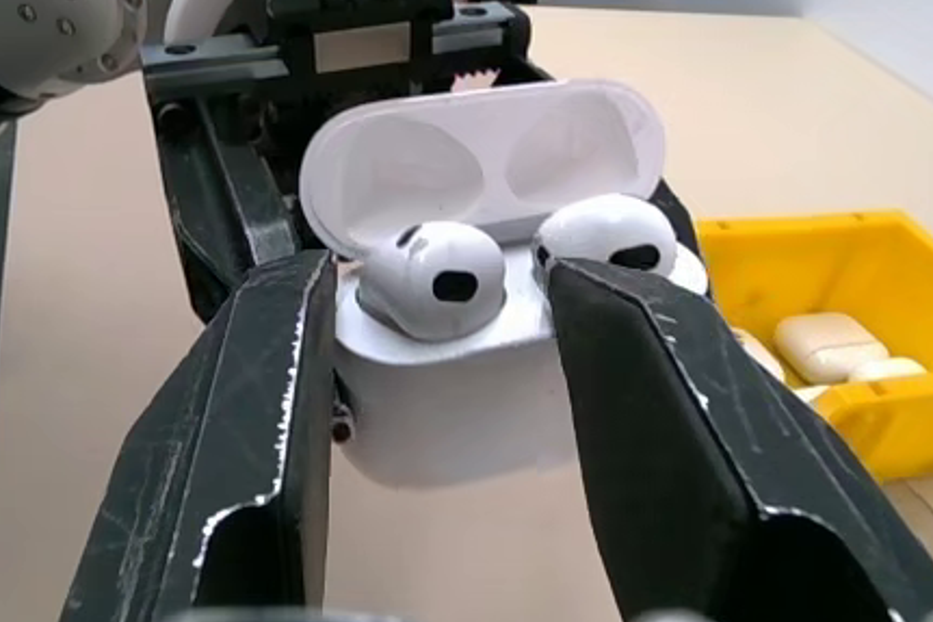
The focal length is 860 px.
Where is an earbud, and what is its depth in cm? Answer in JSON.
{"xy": [434, 282], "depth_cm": 10.7}
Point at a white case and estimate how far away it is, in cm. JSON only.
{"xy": [535, 148], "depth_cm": 12.8}
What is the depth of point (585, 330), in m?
0.089
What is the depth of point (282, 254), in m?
0.115
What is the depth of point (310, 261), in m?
0.087
